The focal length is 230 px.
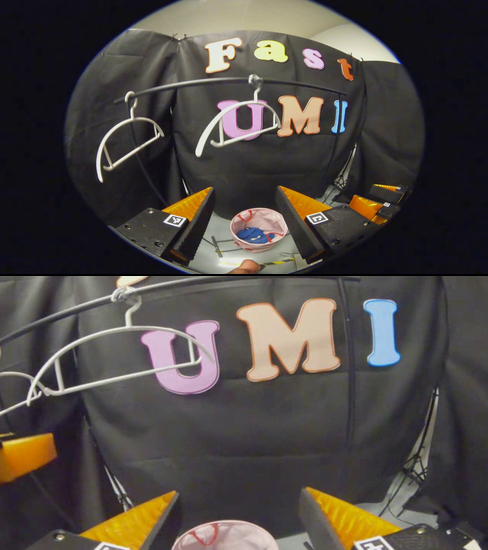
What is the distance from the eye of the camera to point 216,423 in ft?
2.829

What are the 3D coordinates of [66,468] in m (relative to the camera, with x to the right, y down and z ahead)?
(-0.745, 0.278, 0.717)

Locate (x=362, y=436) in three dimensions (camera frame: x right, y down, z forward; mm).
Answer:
(490, 113, 846)

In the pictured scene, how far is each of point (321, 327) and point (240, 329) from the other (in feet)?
0.943

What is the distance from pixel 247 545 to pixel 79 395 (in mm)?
981

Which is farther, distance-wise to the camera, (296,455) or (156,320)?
(296,455)

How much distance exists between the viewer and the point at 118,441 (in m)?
0.859

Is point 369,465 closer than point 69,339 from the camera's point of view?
No

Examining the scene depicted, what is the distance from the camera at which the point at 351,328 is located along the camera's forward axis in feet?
1.430

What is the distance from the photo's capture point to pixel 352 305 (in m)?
0.672

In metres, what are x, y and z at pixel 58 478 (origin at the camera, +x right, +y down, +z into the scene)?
(-0.786, 0.331, 0.691)

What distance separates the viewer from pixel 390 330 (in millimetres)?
678

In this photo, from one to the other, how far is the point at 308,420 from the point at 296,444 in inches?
4.75

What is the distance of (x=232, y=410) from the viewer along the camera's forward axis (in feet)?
2.781

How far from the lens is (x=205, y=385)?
0.814 m

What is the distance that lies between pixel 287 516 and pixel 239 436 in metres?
0.557

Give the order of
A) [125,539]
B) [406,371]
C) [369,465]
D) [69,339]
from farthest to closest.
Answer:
[369,465]
[406,371]
[69,339]
[125,539]

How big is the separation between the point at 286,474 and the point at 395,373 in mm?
656

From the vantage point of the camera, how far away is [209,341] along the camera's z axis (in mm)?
754

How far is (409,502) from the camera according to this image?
3.210 feet

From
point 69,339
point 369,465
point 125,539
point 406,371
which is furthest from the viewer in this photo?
point 369,465

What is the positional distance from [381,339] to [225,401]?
65.6cm
